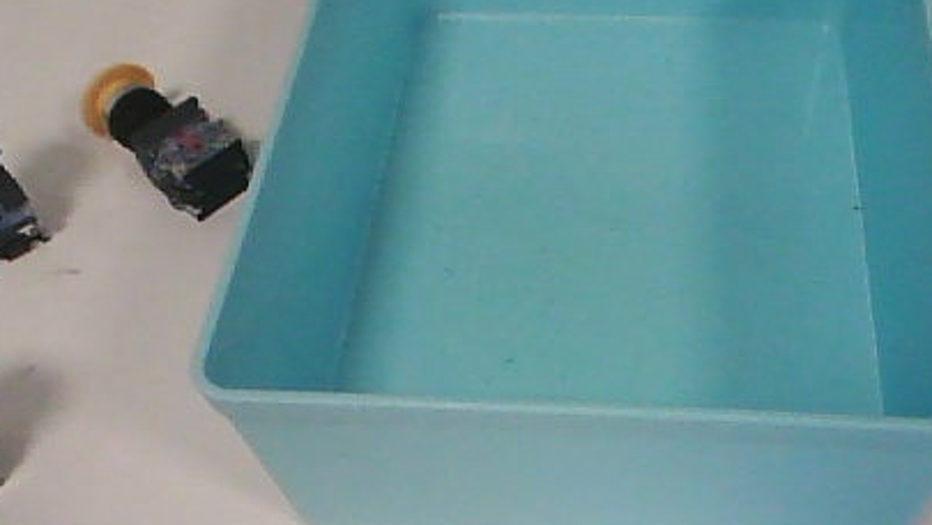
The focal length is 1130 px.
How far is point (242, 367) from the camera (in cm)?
36.5
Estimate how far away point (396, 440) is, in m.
0.349
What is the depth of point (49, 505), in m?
0.423
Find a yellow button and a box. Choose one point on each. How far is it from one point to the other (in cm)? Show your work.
Yellow button: pixel (118, 77), depth ≈ 50.2 cm
Box: pixel (604, 261), depth ≈ 48.4 cm
Offset in the image plane ≈ 22.9 cm
Depth offset = 50.2 - 48.4 = 1.8 cm
Straight-line distance = √(offset in the image plane² + depth offset²) = √(22.9² + 1.8²) = 23.0 cm
